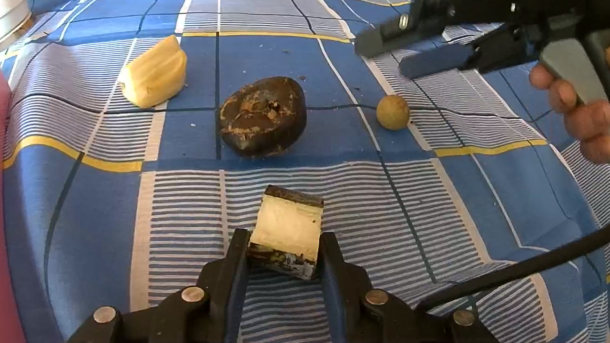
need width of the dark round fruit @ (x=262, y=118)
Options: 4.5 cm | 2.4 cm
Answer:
4.5 cm
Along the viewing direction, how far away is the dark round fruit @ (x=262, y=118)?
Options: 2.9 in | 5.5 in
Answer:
5.5 in
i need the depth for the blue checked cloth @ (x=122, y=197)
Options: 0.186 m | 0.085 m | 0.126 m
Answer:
0.126 m
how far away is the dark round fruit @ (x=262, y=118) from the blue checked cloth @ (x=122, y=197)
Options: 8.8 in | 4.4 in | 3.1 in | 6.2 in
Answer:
3.1 in
